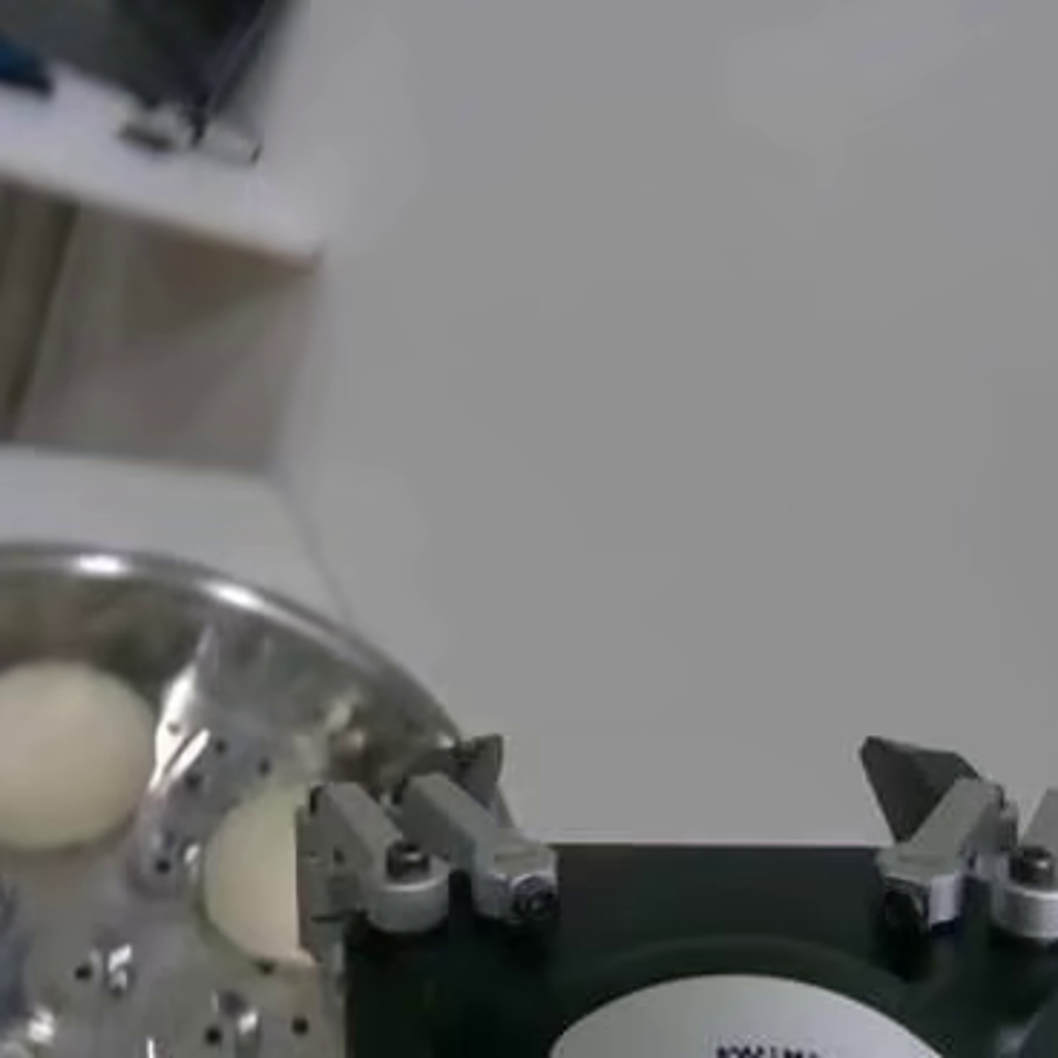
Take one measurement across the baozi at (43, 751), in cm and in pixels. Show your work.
Real size ≈ 7.5 cm
Edges: (43, 662), (43, 852)
Size in pixels = 852 - 662 = 190 px
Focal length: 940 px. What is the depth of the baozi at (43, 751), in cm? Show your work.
Distance from the camera = focal length · real size / size in pixels = 940 · 7.5 / 190 = 37.1 cm
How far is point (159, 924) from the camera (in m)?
0.369
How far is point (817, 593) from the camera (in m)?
0.482
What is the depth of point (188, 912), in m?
0.378
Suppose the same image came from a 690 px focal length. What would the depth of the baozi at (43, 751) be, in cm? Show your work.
Distance from the camera = focal length · real size / size in pixels = 690 · 7.5 / 190 = 27.2 cm
